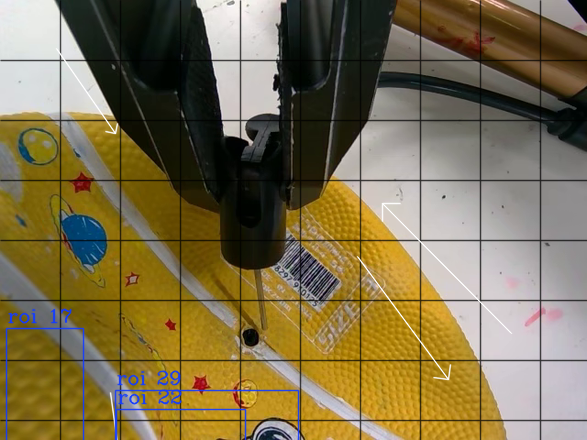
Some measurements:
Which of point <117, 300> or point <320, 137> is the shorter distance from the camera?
Point <320, 137>

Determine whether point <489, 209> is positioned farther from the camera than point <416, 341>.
Yes

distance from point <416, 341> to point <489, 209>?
Roughly 109mm

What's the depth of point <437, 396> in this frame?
Roughly 113mm

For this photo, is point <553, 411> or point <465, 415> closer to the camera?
Point <465, 415>

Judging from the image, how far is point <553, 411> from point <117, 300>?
Roughly 220mm

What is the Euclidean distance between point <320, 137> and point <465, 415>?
Roughly 99mm

